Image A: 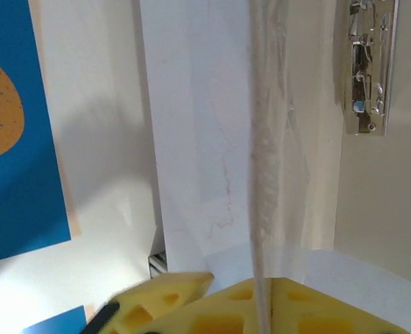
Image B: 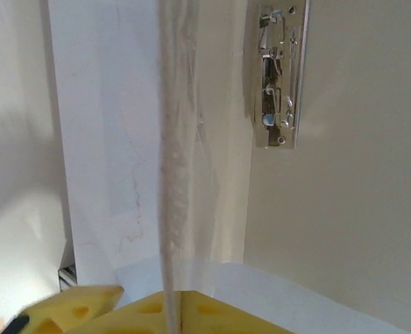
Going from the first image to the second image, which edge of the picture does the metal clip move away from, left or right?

Right.

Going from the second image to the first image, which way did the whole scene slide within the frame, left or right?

Right.

